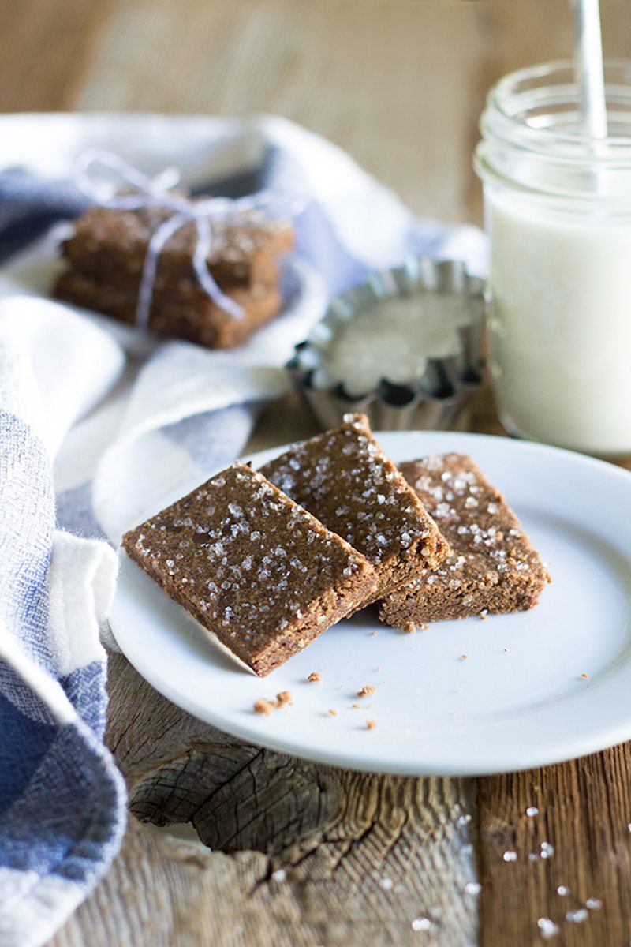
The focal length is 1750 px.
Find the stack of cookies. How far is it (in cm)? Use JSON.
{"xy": [336, 545], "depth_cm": 51.8}
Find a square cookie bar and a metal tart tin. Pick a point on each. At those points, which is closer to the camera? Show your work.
Square cookie bar: at (252, 565), depth ≈ 52.2 cm
Metal tart tin: at (414, 393), depth ≈ 63.5 cm
Depths: 52.2 < 63.5
Closer: square cookie bar
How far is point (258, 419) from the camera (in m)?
0.679
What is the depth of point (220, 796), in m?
0.505
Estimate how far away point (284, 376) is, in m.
0.680
